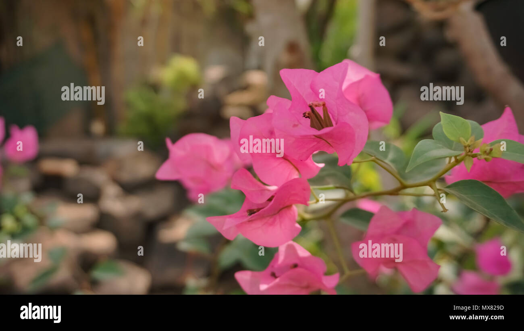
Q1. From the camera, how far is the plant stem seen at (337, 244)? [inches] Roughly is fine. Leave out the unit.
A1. 8

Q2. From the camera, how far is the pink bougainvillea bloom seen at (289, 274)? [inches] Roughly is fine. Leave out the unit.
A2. 8

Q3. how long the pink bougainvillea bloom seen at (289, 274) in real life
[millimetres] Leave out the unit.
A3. 46

